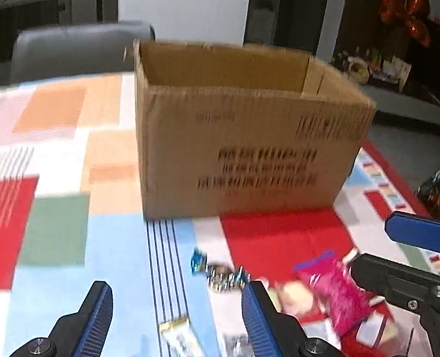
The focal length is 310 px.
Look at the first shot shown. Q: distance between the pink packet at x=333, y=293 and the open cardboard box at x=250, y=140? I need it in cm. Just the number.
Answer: 15.4
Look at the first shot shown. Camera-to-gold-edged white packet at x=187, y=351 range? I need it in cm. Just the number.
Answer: 20.6
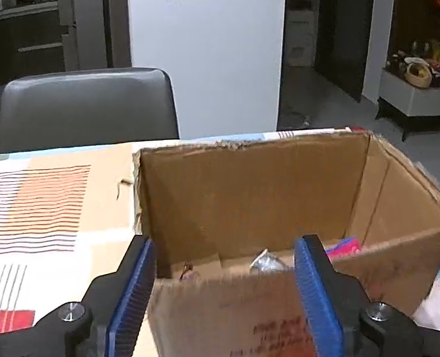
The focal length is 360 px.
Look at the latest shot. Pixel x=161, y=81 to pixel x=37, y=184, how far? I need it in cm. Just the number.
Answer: 30.4
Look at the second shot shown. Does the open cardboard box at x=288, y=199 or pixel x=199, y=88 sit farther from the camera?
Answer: pixel x=199, y=88
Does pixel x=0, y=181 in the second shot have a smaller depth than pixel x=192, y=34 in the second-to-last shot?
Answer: yes
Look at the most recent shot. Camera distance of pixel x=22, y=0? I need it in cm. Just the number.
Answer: 280.0
